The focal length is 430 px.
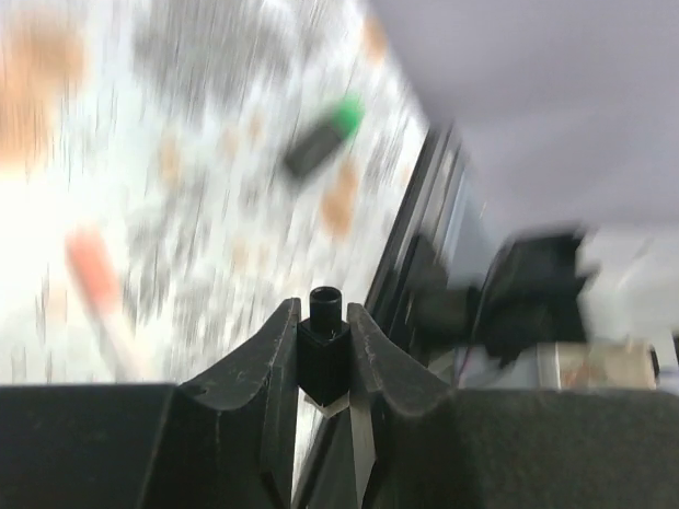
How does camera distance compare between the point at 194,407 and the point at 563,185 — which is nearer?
the point at 194,407

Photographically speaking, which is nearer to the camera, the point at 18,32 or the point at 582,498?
the point at 582,498

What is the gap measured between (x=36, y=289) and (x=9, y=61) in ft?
0.311

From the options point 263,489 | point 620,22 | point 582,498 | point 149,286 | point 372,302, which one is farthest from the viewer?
point 620,22

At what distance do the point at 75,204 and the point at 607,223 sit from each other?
0.634 meters

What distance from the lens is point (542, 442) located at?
3.1 centimetres

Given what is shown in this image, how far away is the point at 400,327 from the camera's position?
14.45 inches

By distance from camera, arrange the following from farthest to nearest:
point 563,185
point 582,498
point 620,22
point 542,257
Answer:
1. point 563,185
2. point 620,22
3. point 542,257
4. point 582,498

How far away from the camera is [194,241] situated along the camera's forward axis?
0.228m

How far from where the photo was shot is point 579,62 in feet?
1.531

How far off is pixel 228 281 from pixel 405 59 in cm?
39.8

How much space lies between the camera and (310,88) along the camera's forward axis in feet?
1.121

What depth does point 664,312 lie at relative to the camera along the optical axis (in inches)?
10.44

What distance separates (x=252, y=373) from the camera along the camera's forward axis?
0.083 m

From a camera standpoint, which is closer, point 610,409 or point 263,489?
point 610,409

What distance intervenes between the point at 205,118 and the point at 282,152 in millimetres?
63

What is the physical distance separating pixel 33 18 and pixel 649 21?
1.676ft

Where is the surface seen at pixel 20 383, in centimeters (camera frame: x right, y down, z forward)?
(-11.9, 4.8, 15.4)

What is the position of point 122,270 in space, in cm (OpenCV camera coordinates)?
(-9.9, 0.8, 19.3)

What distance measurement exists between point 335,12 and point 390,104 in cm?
10.4

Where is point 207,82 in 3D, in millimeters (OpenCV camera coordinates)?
(-79, -103, 256)

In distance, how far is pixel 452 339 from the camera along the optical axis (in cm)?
35.8

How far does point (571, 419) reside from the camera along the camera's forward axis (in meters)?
0.032
